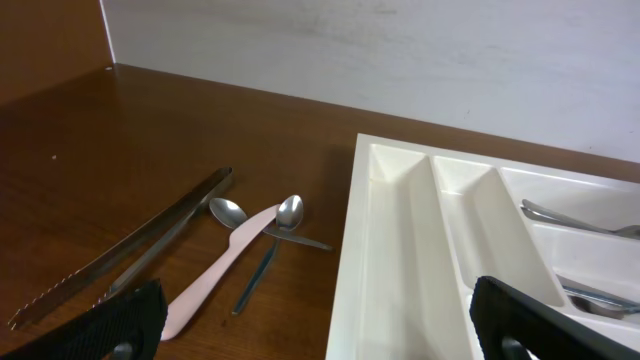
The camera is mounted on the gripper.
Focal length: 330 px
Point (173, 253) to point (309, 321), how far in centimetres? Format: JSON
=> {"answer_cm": 13.9}
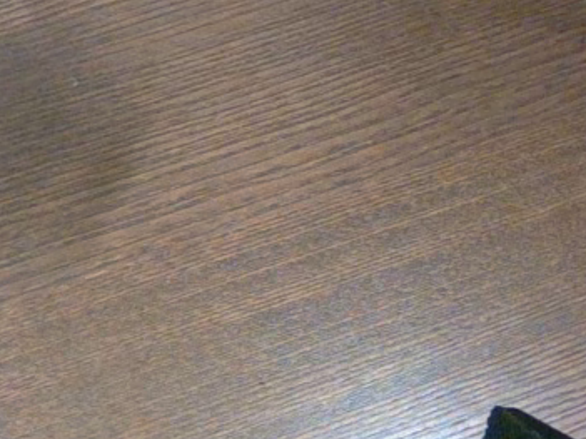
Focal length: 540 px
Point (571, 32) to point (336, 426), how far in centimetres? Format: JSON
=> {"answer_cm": 19.9}
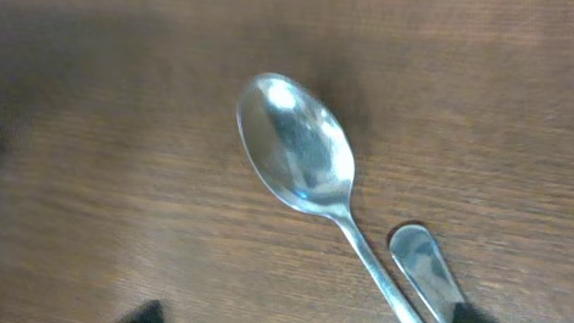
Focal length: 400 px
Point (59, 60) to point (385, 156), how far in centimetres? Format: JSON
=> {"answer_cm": 17.4}
